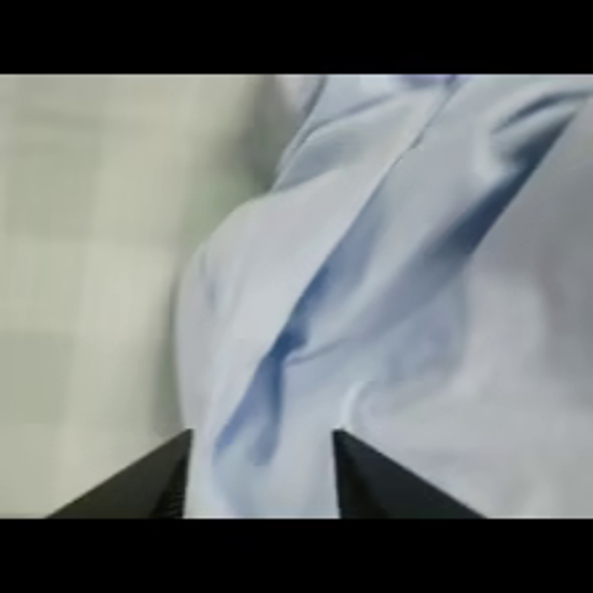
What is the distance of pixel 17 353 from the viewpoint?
11.26 inches

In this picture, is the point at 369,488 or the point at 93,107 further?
the point at 93,107

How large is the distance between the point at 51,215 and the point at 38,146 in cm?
3.2

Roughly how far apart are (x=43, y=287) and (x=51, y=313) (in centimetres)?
1.3

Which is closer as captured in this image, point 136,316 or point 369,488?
point 369,488

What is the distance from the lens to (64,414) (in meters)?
0.290

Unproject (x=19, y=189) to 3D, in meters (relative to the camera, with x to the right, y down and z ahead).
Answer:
(-0.109, -0.065, 0.279)

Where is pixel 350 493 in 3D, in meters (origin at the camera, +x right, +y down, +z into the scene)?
(0.027, 0.047, 0.173)

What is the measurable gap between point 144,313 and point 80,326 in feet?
0.100

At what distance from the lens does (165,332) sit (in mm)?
291

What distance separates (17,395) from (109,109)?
140 mm

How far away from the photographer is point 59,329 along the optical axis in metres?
0.287

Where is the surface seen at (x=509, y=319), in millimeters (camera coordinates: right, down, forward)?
(108, -4, 259)

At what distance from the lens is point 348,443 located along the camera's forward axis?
0.181m

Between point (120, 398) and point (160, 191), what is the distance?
0.330 ft

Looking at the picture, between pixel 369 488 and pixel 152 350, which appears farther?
pixel 152 350

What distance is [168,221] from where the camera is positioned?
0.942 feet

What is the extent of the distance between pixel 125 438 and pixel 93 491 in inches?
6.05

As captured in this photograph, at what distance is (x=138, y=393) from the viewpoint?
0.293 metres

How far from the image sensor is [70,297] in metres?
0.287

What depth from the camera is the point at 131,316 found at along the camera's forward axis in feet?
0.952
